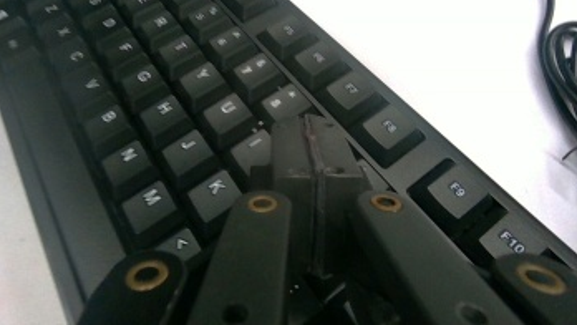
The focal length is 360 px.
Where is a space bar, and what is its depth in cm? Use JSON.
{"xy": [88, 234], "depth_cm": 11.2}
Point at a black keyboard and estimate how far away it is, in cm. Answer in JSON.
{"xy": [155, 55], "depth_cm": 14.9}
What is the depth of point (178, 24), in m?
0.162
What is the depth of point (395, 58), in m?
0.163
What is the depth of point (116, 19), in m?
0.160
